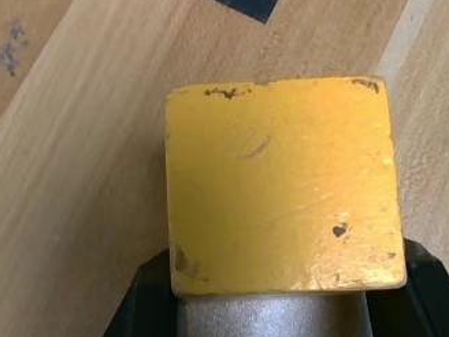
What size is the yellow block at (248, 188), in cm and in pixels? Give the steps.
Real span ≈ 3.9 cm
Endpoints: (169, 192), (396, 182)
Apparent span = √((396 − 169)² + (192 − 182)²) = 227 px
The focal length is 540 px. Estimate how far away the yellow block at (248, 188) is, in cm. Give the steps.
Depth = focal length × real span / apparent span = 540 × 3.9 / 227 = 9.3 cm
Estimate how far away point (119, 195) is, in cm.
13.7
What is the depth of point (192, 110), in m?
0.096
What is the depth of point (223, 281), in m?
0.092
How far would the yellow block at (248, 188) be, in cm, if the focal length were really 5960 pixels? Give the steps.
Depth = focal length × real span / apparent span = 5960 × 3.9 / 227 = 102.4 cm
